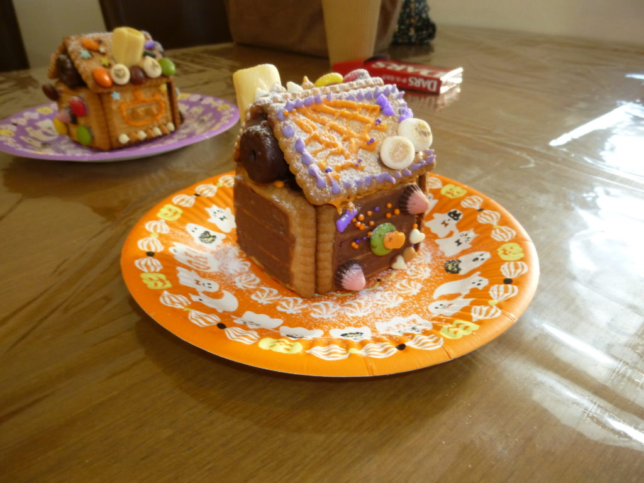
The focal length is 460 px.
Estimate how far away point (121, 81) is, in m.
0.32
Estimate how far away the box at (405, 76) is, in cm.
55.3
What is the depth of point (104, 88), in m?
0.32
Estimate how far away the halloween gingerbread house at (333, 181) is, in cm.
20.5
